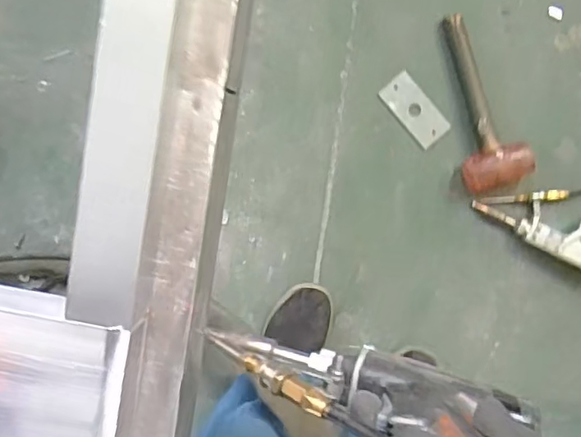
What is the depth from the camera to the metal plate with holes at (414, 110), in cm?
99.1
